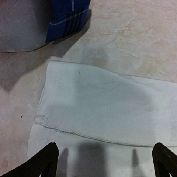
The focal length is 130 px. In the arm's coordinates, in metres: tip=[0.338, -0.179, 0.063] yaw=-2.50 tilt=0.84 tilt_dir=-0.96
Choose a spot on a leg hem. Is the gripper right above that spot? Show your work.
Leg hem: pixel (48, 94)
Spot straight below the gripper: (103, 146)
Gap right in the picture ≈ -0.082 m
Gap up in the picture ≈ 0.070 m
Picture right, in the arm's axes = (cos(yaw), sin(yaw)) = (cos(-2.50), sin(-2.50)) = (-0.801, -0.598)
Picture up, in the arm's axes = (-sin(yaw), cos(yaw)) = (0.598, -0.801)
Move = gap right · picture right + gap up · picture up = -0.082 · (-0.801, -0.598) + 0.070 · (0.598, -0.801) = (0.108, -0.007) m
Target = tip + move = (0.338, -0.179) + (0.108, -0.007) = (0.446, -0.186) m
Distance to move = √(0.108² + (-0.007)²) = 0.108 m
Lined up (within 0.02 m)? 0.108 ≥ 0.02, so no
